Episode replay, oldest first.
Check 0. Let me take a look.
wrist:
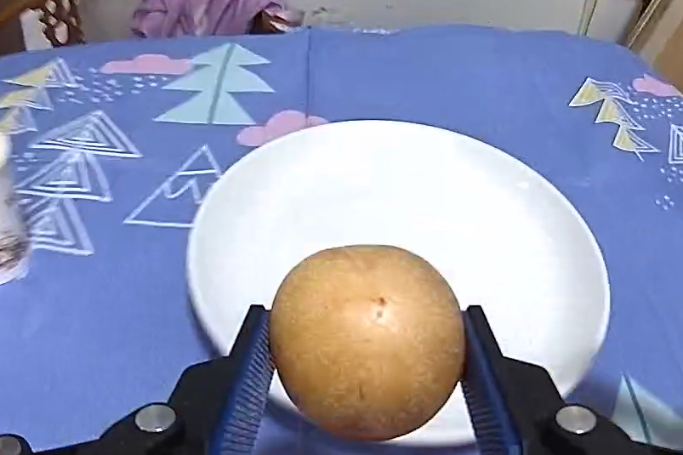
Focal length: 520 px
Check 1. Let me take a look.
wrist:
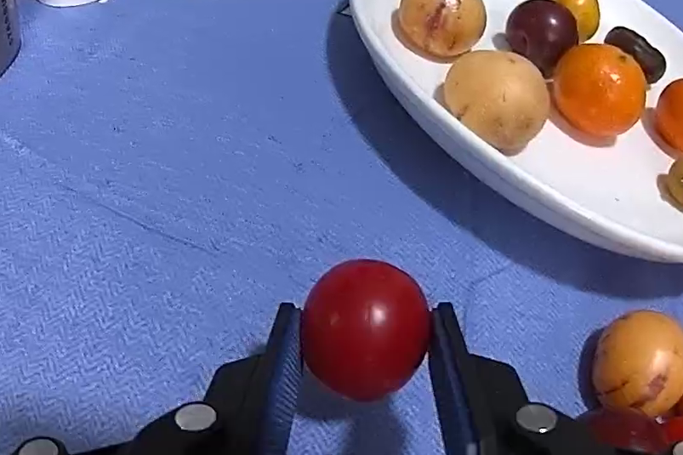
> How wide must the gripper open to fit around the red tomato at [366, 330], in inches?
~1.2 in.
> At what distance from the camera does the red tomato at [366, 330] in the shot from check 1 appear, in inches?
~4.4 in.
